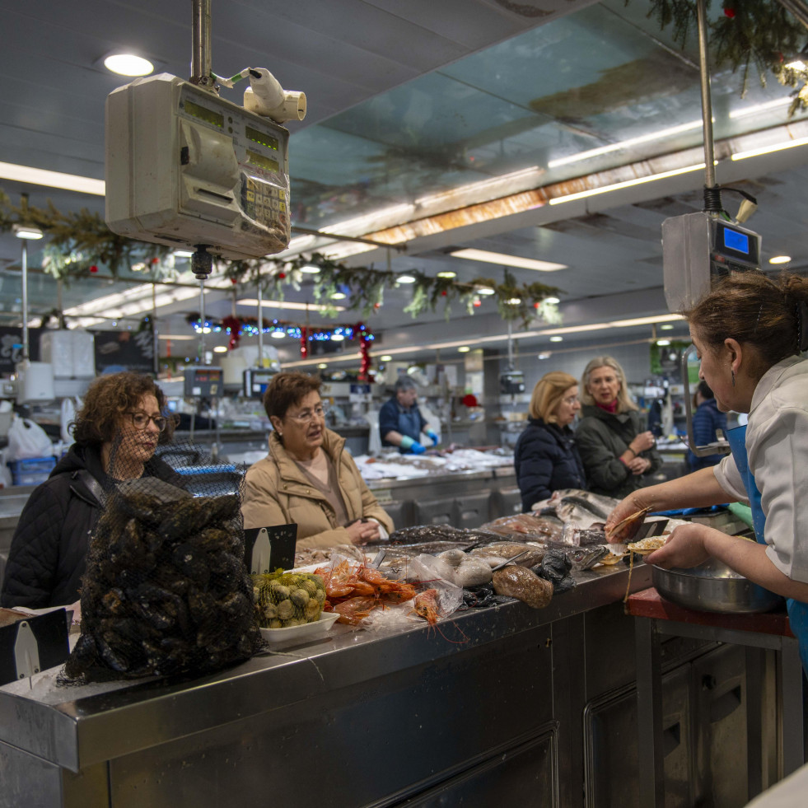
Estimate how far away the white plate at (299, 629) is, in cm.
166.1
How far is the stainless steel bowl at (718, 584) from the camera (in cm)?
209.8
